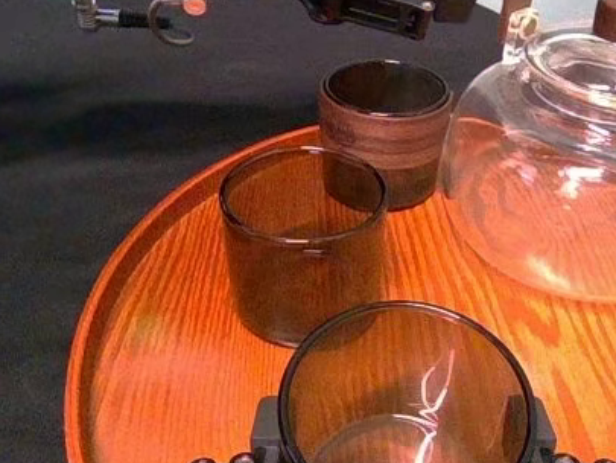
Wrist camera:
So is the spot at (560,73) further from the camera than 300 mm, would you say? True or false? Answer: false
need distance the spot at (172,302) to the spot at (38,244) Answer: around 91 mm
In this picture, how far from the camera is the spot at (63,386)? Answer: around 246 mm
In the actual world, the spot at (248,66) is how far from the spot at (560,73)? Answer: around 297 mm
